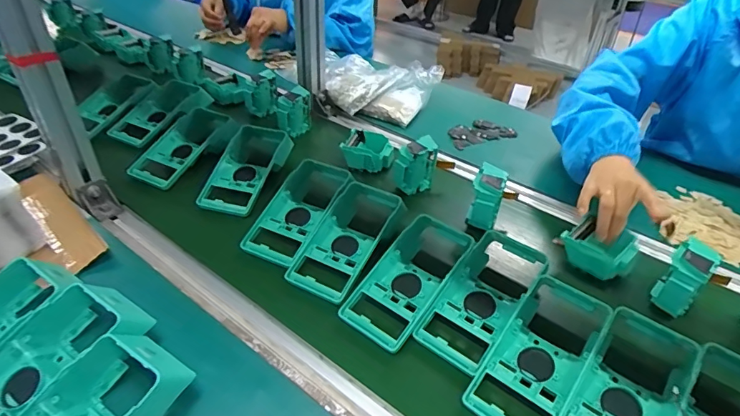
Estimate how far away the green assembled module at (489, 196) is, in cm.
63.9
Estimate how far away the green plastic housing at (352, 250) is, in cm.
58.8
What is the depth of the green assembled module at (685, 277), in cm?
52.5
